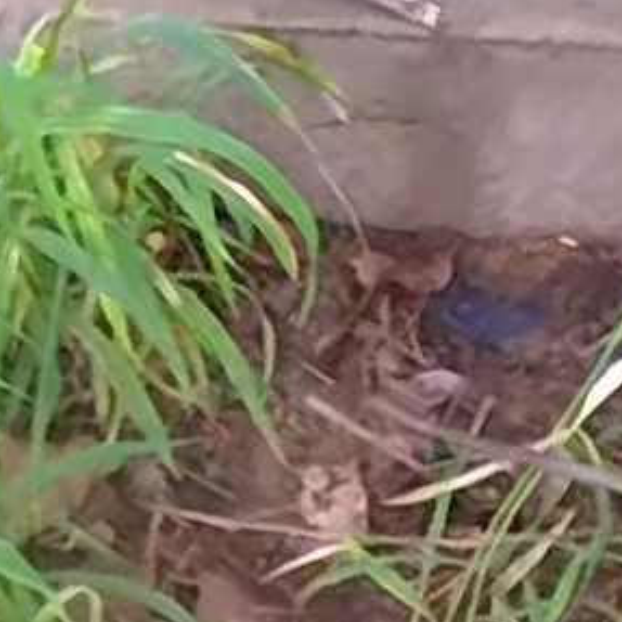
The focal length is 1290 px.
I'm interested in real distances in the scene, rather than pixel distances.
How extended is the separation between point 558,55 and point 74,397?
306 mm

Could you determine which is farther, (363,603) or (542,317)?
(542,317)

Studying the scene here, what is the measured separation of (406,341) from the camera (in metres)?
0.71

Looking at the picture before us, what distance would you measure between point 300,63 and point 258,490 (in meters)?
0.22

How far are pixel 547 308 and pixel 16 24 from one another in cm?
31.9

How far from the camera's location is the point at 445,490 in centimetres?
63.4

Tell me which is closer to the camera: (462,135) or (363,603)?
(363,603)

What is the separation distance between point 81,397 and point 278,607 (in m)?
0.16

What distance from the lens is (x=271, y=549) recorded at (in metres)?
0.64

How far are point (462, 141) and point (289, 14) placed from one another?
0.11 m

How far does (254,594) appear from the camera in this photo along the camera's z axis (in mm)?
635

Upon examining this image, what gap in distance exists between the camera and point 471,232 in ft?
2.48

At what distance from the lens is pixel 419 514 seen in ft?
2.07

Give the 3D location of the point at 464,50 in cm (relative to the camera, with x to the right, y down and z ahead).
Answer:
(7.7, -12.9, 65.2)

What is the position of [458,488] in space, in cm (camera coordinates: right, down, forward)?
(7.3, 8.8, 63.5)

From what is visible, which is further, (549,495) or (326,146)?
(326,146)

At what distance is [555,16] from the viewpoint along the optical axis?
25.87 inches

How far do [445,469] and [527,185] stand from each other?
0.17m

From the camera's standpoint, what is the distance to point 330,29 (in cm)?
66.2

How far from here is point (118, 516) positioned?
66.6cm

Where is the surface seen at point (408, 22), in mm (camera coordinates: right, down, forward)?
(49, -143, 656)
